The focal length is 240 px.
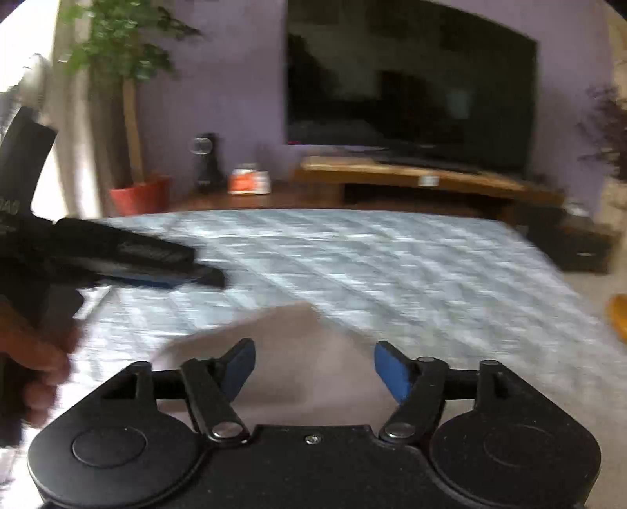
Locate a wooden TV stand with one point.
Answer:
(412,176)

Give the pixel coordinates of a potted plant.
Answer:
(133, 188)

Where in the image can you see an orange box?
[249,182]

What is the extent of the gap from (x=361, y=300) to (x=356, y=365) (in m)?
0.071

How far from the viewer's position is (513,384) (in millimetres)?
64

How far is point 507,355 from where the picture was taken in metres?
0.162

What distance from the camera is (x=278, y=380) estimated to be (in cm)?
16.0

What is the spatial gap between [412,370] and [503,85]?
106.2cm

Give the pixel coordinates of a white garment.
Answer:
[286, 352]

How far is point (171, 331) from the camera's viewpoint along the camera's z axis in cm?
18.8

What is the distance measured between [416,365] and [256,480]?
0.074 m

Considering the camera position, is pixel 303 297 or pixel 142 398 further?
pixel 303 297

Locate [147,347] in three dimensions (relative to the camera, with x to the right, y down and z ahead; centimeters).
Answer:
(-13.4, 6.5, 17.2)

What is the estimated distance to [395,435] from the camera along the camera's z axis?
0.171ft

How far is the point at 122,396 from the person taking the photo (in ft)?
0.203

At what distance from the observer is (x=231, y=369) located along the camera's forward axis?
3.80 inches

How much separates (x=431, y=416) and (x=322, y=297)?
0.176 metres

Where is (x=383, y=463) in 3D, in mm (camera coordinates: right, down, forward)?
(15, 44, 45)

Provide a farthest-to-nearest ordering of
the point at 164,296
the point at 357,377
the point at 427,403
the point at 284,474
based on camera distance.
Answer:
the point at 164,296 > the point at 357,377 > the point at 427,403 > the point at 284,474

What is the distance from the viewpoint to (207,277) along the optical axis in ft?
0.509

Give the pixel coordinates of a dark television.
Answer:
(408, 86)

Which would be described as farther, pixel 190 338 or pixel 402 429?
pixel 190 338

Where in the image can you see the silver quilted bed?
[392,266]
